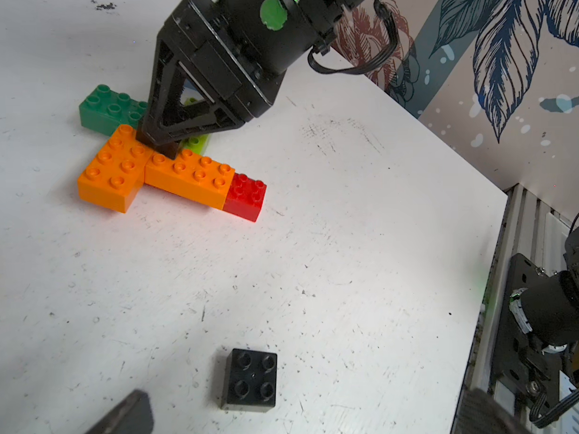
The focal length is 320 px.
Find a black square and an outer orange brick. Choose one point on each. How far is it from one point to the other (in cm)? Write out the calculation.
Black square: at (248, 393), depth ≈ 19.8 cm
Outer orange brick: at (110, 181), depth ≈ 22.0 cm
Offset across the image ≈ 16.1 cm
Depth offset = 22.0 − 19.8 = 2.2 cm
Total distance = √(offset across the image² + depth offset²) = √(16.1² + 2.2²) = 16.2 cm
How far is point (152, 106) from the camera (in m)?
0.215
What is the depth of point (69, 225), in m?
0.232
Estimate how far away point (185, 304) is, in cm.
23.4
